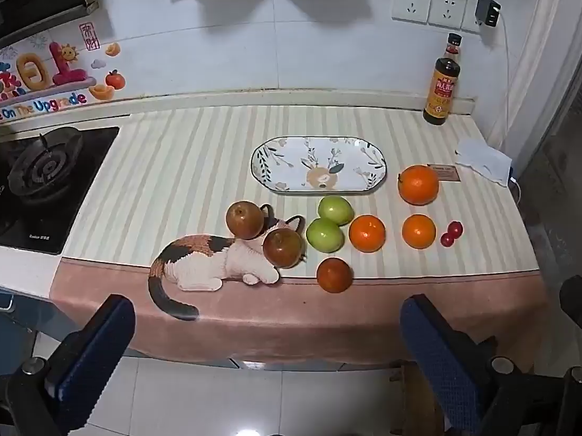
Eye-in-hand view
how long is the thing, the oval flowered plate
Use cm. Return JSON. Answer: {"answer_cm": 28.2}
Camera distance of the oval flowered plate? Use cm. Return JSON. Answer: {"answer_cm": 66.1}
Jaw opening for the dark red fruit? Use cm. Return JSON. Answer: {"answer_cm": 5.8}
For my depth test, please say which of the gas stove and the dark red fruit is the farther object. Return JSON. Answer: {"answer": "gas stove"}
Straight-line distance, the gas stove at x=26, y=187 to the dark red fruit at x=335, y=274? Use cm. Return JSON. Answer: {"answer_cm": 76.1}
